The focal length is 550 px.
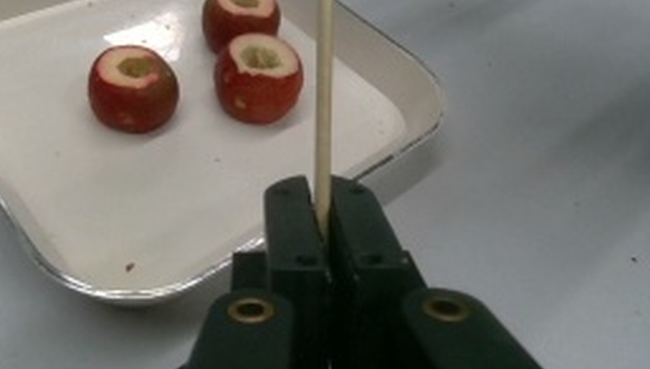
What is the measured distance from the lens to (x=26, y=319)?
0.130 metres

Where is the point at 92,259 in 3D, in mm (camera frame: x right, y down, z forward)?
(-64, 20, 143)

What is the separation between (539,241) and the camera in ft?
0.630

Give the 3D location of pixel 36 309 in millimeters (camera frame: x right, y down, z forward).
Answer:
(-74, 32, 132)

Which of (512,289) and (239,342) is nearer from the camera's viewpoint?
(239,342)

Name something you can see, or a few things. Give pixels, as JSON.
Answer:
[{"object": "thin wooden skewer", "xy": [325, 41]}]

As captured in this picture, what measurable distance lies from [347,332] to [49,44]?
0.175 metres

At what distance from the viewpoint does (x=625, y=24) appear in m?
0.309

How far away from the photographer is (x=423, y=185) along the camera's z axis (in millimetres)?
196

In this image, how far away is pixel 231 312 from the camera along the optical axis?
0.067 meters

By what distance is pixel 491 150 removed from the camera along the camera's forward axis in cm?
21.7

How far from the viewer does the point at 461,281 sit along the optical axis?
17.3 centimetres

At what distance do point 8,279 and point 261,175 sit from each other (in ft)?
0.264

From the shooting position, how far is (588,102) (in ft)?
0.831

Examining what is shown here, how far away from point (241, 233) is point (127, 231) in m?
0.033

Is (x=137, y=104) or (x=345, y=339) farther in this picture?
(x=137, y=104)

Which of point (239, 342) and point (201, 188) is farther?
point (201, 188)

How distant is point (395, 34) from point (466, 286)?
131mm
